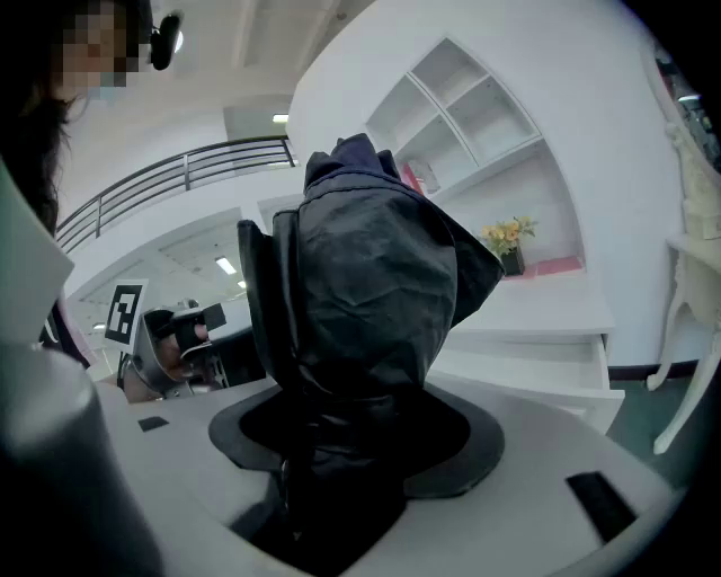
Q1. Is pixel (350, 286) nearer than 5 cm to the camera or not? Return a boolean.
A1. False

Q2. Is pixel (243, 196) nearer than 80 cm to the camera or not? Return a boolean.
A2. False

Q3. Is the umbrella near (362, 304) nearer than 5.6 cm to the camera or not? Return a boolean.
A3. False

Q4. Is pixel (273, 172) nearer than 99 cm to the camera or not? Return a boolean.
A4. False

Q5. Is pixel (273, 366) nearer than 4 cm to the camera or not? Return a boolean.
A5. False

